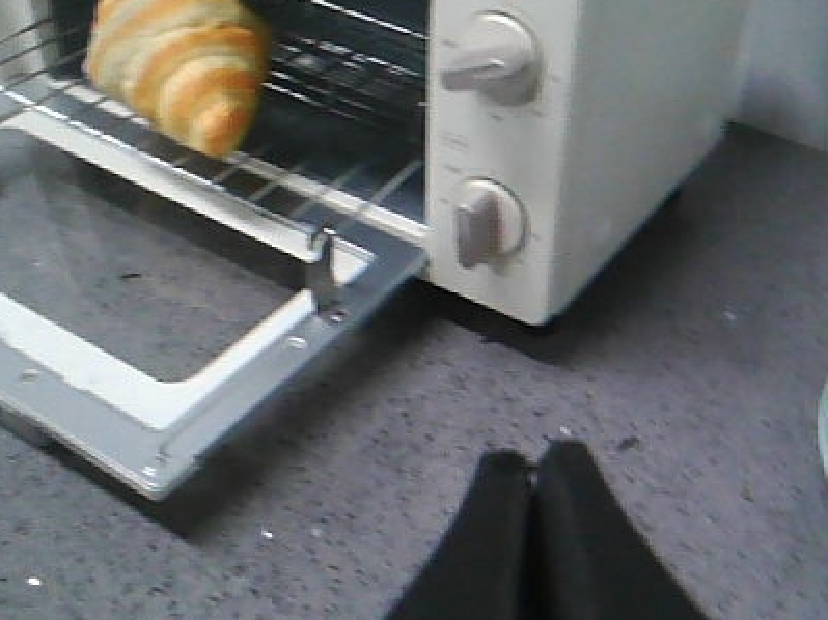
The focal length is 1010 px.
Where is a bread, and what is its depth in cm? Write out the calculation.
Position in the image: (179, 50)
Endpoints: (91, 32), (261, 88)
Size in pixels = √((261 − 91)² + (88 − 32)²) = 179 px
True size ≈ 8.3 cm
Depth = focal length × true size ÷ size in pixels = 1010 × 8.3 ÷ 179 = 46.8 cm
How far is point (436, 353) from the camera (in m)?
0.487
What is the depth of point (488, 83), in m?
0.390
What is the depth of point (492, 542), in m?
0.089
